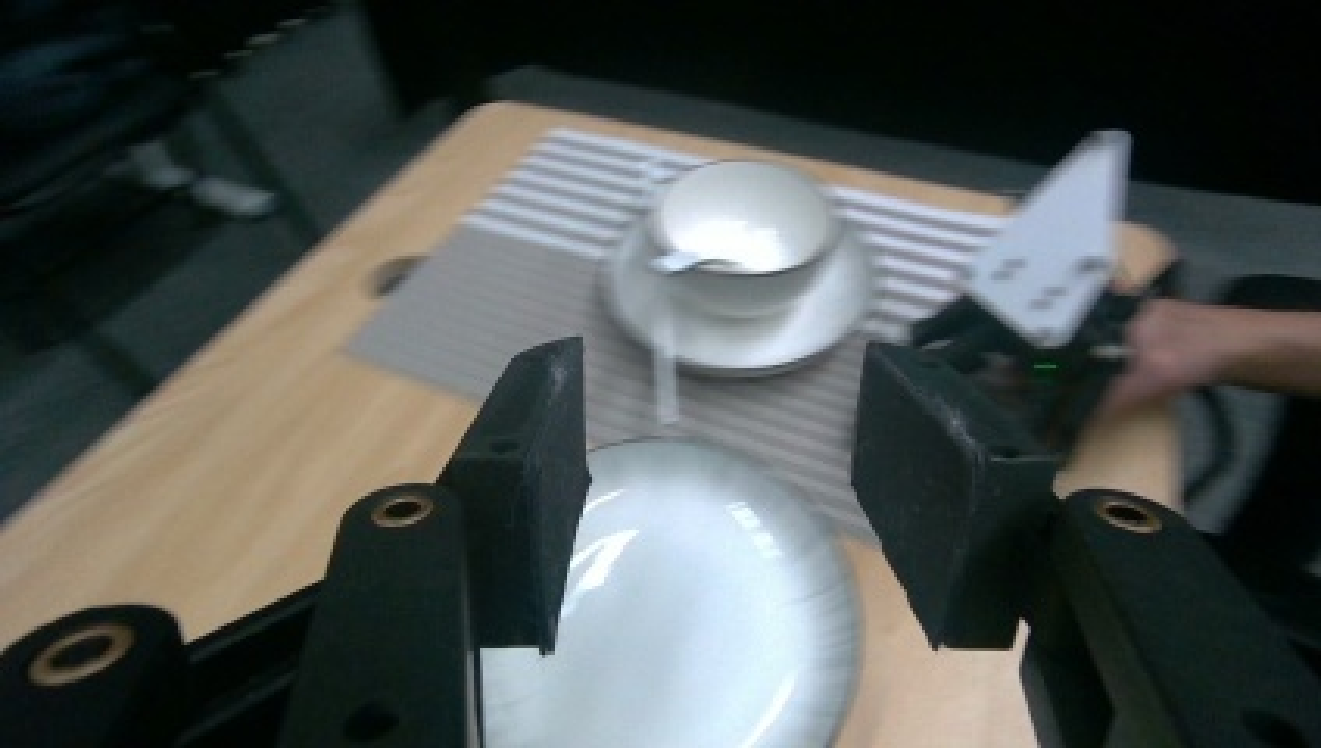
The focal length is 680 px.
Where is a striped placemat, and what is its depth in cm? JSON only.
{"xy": [503, 291], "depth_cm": 49.0}
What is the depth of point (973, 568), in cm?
7.5
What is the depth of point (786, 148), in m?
1.49
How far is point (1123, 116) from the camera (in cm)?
126.5
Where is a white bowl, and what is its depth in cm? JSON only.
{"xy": [739, 216], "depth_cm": 45.7}
